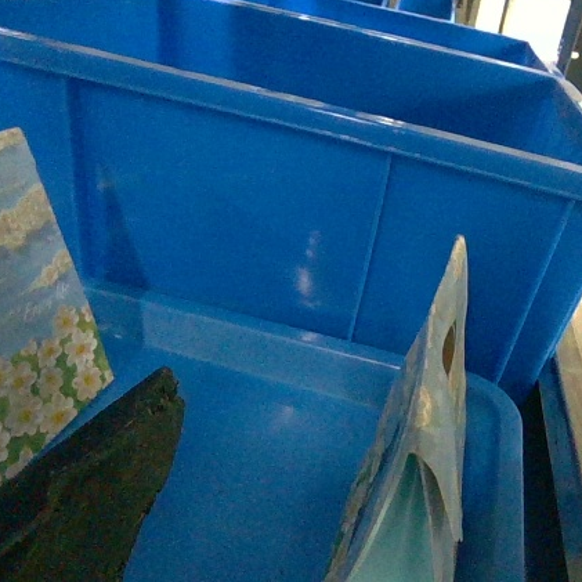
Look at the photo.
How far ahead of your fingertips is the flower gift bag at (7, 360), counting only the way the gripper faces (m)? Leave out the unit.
0.122
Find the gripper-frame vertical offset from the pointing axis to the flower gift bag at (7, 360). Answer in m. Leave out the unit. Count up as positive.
-0.098
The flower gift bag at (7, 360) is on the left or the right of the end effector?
left
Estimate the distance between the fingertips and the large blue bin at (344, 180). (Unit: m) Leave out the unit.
0.217
